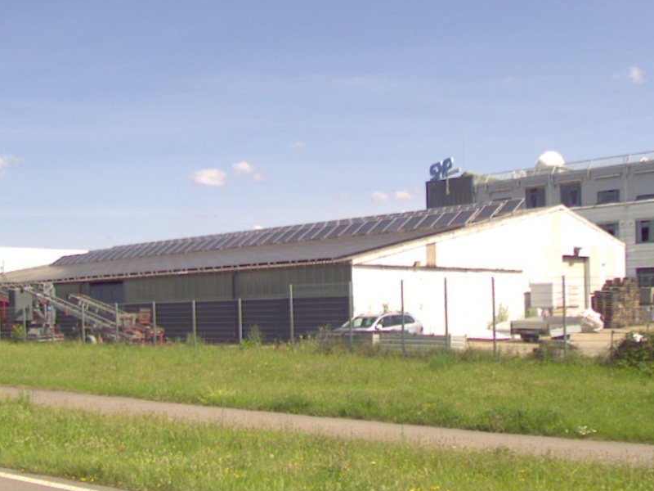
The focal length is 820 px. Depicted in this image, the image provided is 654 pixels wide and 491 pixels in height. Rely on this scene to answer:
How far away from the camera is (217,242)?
54.5 meters

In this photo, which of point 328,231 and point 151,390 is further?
point 328,231

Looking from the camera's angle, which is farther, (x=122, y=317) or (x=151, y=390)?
(x=122, y=317)

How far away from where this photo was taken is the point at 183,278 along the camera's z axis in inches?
1527

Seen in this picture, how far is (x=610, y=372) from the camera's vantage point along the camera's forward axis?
20700mm

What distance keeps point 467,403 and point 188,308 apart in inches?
903

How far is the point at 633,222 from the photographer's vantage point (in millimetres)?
66706

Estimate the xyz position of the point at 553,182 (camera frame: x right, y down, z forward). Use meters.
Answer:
(18.92, -5.01, 71.36)

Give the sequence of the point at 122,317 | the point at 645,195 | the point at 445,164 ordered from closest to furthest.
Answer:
the point at 122,317 < the point at 645,195 < the point at 445,164

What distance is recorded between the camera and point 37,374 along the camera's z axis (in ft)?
88.1

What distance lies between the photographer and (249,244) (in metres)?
51.6

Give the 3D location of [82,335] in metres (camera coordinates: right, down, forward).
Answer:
(-10.97, 3.92, 35.66)

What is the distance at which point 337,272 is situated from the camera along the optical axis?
3298cm

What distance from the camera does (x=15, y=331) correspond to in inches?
1554

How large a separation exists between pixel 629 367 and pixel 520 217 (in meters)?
24.3

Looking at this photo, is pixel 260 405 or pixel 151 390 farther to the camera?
pixel 151 390

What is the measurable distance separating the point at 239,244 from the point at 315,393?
3263 centimetres

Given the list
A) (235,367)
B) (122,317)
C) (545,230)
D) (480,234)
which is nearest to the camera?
(235,367)

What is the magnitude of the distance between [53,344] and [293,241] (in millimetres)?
16819

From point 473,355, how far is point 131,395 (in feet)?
32.0

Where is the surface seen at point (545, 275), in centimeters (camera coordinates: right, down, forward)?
(1206, 170, 4643)

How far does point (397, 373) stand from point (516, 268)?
22.7 metres

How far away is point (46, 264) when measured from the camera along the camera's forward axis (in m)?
68.6
